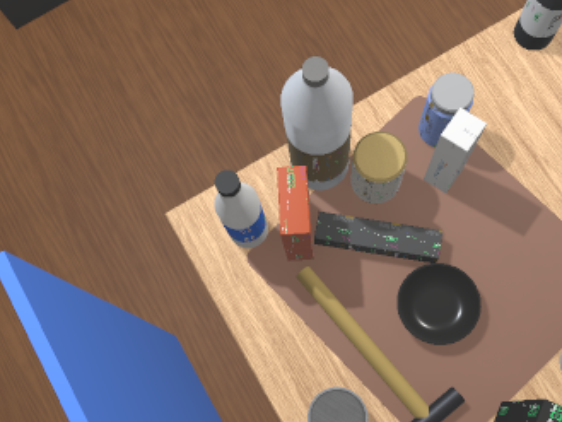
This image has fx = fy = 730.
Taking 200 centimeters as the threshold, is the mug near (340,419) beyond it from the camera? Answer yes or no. No
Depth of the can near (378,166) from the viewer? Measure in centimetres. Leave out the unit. 99.8
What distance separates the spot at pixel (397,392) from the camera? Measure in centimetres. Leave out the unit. 100.0
